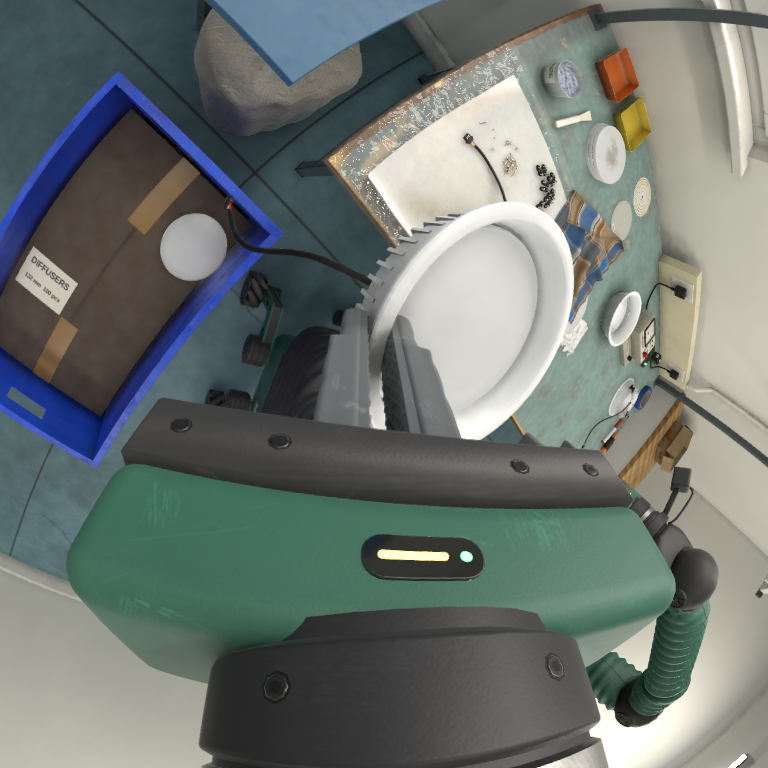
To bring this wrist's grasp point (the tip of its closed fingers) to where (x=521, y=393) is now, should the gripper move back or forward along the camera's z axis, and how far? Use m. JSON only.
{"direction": "forward", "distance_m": 0.076}

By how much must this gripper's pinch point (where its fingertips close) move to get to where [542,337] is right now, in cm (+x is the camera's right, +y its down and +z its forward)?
(12.1, -0.9, 6.7)

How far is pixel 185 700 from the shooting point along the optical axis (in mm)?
1344

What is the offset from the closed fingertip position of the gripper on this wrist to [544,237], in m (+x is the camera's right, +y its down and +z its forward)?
(0.098, -0.059, 0.003)

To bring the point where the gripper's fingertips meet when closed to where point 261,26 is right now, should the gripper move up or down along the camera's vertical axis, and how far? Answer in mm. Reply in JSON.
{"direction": "up", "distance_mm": 396}

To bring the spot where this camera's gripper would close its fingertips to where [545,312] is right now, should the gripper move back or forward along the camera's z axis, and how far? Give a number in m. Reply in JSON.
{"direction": "forward", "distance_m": 0.059}

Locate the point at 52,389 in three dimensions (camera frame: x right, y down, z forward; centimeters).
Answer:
(-72.8, 1.2, 57.6)

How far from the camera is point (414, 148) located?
435 mm

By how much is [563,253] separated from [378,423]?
0.494 feet

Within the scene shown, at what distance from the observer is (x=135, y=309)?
0.606 m

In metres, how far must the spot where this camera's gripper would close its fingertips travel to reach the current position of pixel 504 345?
0.108

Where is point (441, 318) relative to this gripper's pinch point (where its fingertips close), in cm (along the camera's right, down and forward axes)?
(3.7, -1.1, 1.6)

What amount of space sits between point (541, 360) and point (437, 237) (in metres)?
0.150

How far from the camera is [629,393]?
3.651 feet

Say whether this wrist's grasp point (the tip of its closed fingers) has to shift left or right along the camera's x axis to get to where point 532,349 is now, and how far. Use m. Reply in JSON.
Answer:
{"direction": "right", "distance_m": 0.116}

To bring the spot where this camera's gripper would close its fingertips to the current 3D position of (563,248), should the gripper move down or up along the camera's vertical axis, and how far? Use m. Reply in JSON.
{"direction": "up", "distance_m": 0.057}

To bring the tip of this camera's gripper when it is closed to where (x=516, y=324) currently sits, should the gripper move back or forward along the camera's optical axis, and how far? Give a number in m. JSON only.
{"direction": "forward", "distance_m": 0.056}

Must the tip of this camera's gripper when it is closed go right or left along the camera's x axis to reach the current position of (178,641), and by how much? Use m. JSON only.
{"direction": "left", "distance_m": 0.025}

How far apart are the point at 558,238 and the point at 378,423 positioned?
0.488 ft

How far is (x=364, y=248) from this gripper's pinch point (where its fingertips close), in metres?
1.192
